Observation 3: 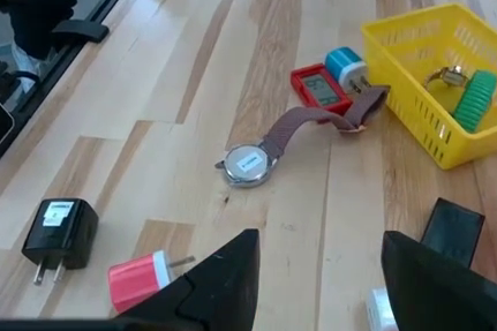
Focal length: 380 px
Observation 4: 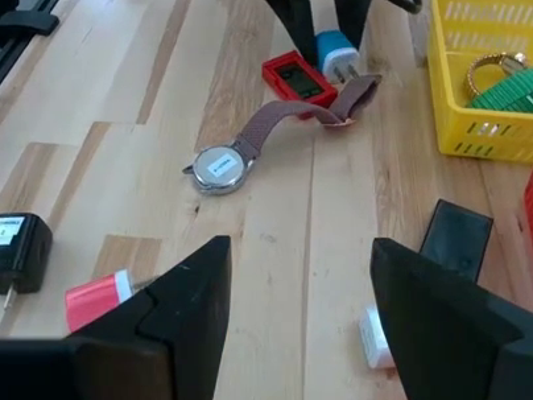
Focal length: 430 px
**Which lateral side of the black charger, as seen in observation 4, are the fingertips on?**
Right

